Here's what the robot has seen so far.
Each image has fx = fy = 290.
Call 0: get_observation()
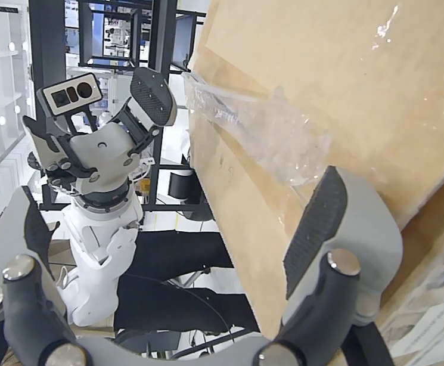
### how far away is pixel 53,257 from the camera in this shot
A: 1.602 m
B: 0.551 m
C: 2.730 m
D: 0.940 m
D: 0.940 m

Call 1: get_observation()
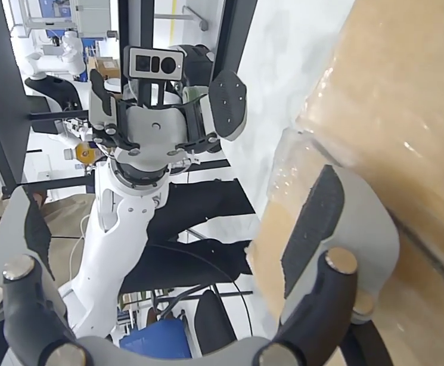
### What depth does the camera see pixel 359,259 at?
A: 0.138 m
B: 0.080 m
B: 0.080 m

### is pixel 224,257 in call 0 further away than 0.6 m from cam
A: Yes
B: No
A: Yes

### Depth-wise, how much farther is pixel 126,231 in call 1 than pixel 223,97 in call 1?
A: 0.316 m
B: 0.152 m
B: 0.152 m

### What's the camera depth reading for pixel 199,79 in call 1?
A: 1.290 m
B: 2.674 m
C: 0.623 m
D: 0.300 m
A: 1.290 m

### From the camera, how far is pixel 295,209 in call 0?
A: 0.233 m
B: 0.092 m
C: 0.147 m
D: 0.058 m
C: 0.147 m

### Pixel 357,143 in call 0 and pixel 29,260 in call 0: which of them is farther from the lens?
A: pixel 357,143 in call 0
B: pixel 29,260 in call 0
A: pixel 357,143 in call 0

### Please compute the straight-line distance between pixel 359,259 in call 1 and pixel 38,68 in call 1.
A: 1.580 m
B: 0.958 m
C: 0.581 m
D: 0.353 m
A: 1.580 m

